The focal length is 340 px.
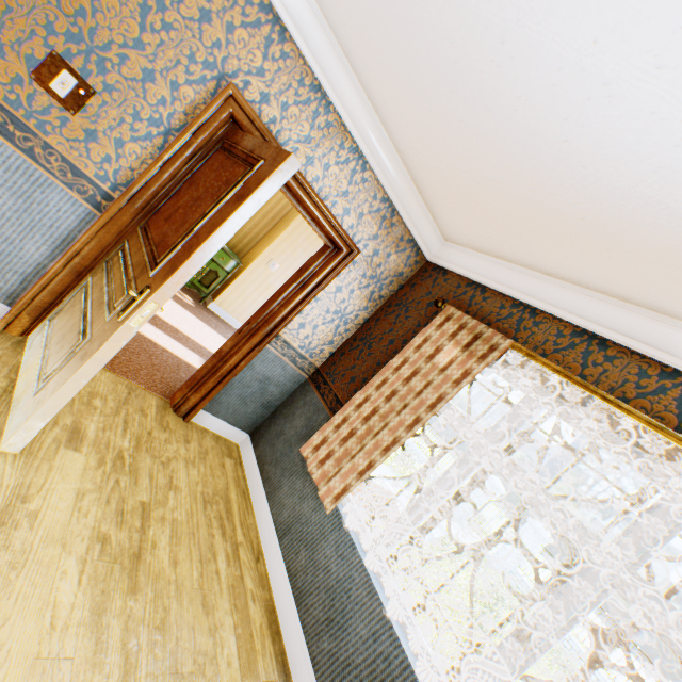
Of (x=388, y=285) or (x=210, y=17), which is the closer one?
(x=210, y=17)

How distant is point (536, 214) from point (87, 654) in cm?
331

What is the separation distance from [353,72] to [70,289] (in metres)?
2.72

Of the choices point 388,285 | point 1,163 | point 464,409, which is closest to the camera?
point 1,163

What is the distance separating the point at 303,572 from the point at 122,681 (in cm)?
127

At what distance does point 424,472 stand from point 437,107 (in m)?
2.67

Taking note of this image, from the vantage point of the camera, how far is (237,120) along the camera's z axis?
2510 millimetres

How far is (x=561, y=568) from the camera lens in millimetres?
2023

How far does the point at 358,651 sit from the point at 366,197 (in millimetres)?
3417

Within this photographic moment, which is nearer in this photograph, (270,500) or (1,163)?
(1,163)

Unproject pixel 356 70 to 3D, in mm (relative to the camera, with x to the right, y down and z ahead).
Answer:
(115, -2010, 2537)

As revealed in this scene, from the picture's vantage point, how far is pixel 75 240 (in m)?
2.47

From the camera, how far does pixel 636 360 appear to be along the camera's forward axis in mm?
2068

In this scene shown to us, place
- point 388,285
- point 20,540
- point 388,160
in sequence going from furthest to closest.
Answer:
point 388,285 > point 388,160 > point 20,540

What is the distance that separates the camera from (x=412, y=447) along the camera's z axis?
723 inches

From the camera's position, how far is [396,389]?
2.88 m

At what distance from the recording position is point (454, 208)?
9.67ft

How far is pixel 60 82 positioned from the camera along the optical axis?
6.82ft

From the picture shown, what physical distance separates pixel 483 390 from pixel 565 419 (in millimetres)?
77071

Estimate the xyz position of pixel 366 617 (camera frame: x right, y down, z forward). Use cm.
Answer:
(16, 174, 214)

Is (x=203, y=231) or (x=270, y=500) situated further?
(x=270, y=500)

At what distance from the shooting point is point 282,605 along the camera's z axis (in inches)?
98.3

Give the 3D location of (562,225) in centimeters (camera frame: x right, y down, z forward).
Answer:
(136, -71, 210)
